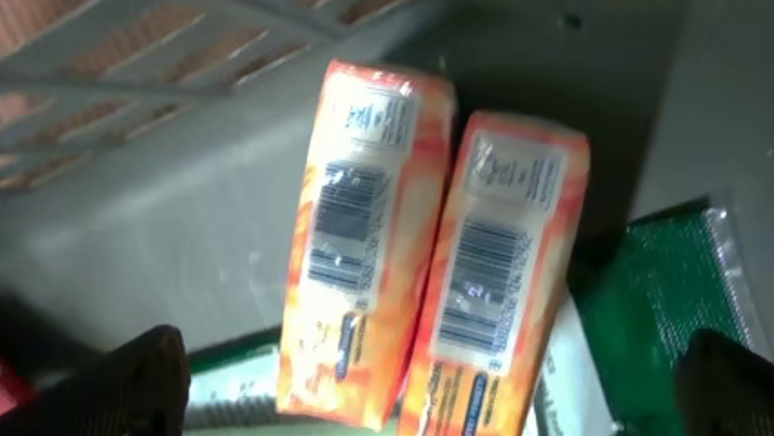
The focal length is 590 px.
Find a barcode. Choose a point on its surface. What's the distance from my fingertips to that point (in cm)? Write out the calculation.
Where the fingertips would meet: pixel (420, 360), depth ≈ 9.5 cm
Barcode: pixel (486, 284), depth ≈ 11.1 cm
Ahead = object depth - fingertip depth = 11.1 - 9.5 = 1.6 cm
Right of the fingertips ≈ 1.2 cm
Down from the fingertips ≈ -0.9 cm
Distance = sqrt(ahead^2 + right^2 + down^2) = sqrt(1.6^2 + 1.2^2 + (-0.9)^2) = 2.2 cm
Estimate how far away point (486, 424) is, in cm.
11.4
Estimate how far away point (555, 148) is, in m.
0.107
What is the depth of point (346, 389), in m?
0.119
